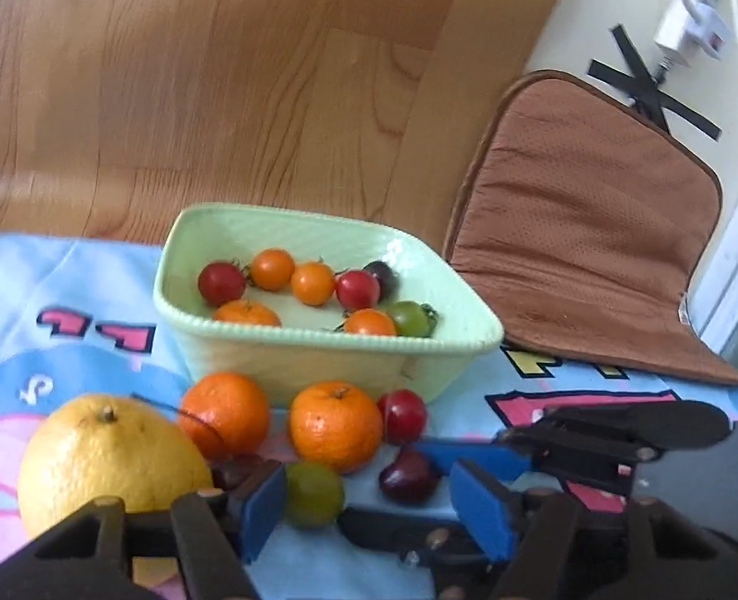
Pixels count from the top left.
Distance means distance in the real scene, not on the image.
Measure how far point (294, 32) and point (60, 220) are from each other.
Around 211 mm
Estimate the distance between the camera and point (60, 220).
Around 293 mm
Point (149, 442) and point (441, 272): distance?
Around 195 mm
What depth would a depth sensor at the camera report for point (106, 49)?
Around 254 mm
Report the depth value at point (339, 307).
Around 276 mm
Distance of point (106, 49) relative to point (554, 63)?
Around 336 mm
